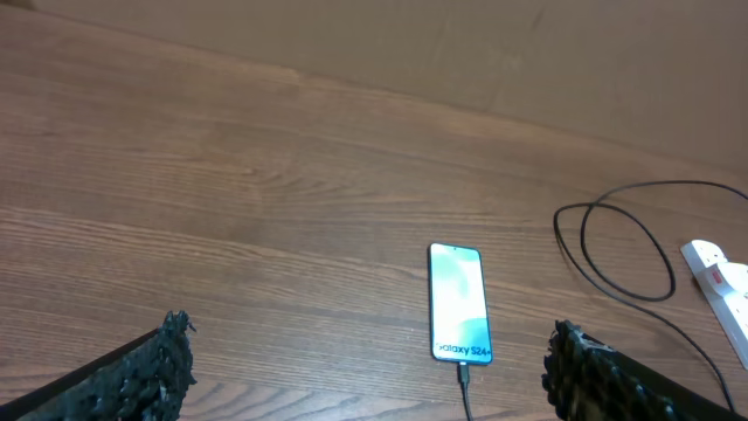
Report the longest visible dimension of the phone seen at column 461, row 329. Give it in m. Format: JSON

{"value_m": 0.153}

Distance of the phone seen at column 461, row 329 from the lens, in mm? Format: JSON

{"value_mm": 467}

